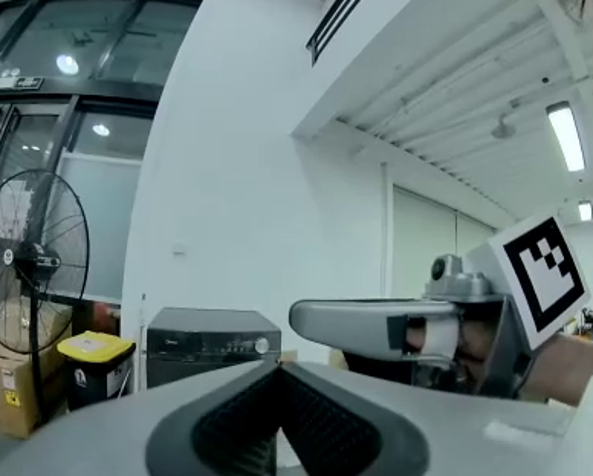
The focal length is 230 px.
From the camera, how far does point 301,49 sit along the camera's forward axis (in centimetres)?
224.2

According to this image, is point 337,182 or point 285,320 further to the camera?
point 337,182

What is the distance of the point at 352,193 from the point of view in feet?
7.42

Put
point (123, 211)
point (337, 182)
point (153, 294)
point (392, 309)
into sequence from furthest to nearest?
point (337, 182) → point (123, 211) → point (153, 294) → point (392, 309)

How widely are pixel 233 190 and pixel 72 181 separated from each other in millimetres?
1486

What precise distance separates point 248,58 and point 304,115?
94.0 cm

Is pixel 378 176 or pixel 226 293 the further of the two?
pixel 378 176

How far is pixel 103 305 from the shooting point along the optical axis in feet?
5.49

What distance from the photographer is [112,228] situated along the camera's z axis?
1605mm

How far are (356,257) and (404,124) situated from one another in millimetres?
1426

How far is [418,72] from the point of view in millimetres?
1468

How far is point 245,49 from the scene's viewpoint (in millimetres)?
1928

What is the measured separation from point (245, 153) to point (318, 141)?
75.5 centimetres

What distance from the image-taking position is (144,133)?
1.86 meters

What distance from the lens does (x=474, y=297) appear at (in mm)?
109

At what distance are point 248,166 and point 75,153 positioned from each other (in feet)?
5.38

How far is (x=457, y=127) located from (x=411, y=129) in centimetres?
46.8

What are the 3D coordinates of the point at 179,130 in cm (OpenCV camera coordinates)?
(-90.7, -85.8, 159.7)

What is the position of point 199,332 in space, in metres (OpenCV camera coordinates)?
(-0.397, 0.392, 0.854)

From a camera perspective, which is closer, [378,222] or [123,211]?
[123,211]

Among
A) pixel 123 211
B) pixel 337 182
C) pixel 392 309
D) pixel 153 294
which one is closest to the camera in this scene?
pixel 392 309

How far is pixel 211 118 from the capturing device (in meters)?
1.72

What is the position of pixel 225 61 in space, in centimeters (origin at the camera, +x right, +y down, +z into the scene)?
(-63.7, -167.4, 182.3)
